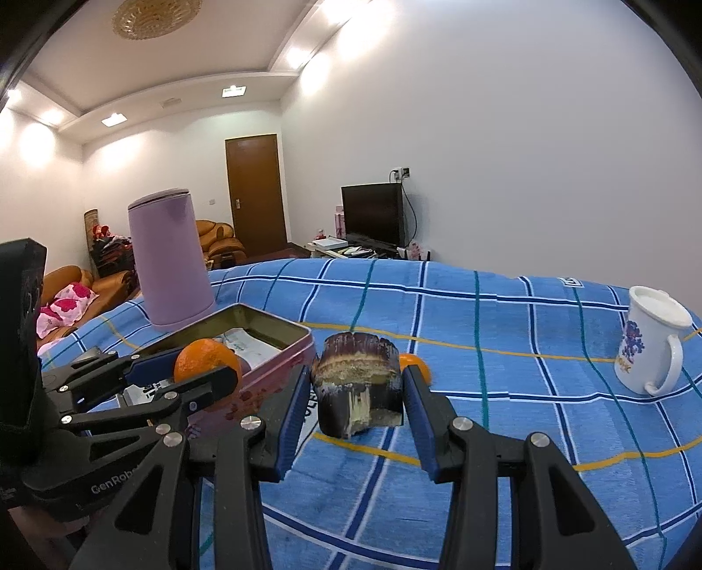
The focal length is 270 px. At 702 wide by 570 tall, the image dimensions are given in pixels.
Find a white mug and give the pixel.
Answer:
(649, 346)

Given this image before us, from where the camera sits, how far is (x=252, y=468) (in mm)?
60

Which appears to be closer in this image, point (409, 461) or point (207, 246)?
point (409, 461)

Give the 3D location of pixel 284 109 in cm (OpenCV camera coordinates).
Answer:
(-112.0, -309.2, 340.4)

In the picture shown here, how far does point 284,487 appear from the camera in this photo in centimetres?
14.9

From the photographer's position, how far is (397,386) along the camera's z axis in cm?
10.7

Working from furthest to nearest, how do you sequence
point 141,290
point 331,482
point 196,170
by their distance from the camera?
point 196,170, point 141,290, point 331,482

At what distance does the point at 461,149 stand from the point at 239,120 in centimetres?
386.3

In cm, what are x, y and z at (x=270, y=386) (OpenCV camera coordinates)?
(-7.3, 7.3, 22.1)

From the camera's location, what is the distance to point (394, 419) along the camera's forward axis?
0.100 metres

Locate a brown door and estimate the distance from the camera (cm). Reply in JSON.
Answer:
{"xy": [257, 193], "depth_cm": 390.0}

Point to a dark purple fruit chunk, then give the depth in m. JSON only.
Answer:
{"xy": [359, 386], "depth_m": 0.100}

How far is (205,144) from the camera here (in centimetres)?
323.6

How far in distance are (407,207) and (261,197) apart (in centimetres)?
308.1

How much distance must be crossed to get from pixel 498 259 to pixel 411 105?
1.170 m

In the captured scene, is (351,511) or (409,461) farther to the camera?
(409,461)

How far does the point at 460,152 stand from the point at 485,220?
0.418 m

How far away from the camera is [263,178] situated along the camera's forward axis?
3.873 meters

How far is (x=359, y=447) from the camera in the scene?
0.183m

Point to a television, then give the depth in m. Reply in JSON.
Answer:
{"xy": [373, 215], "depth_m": 1.932}

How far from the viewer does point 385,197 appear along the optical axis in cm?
174.3
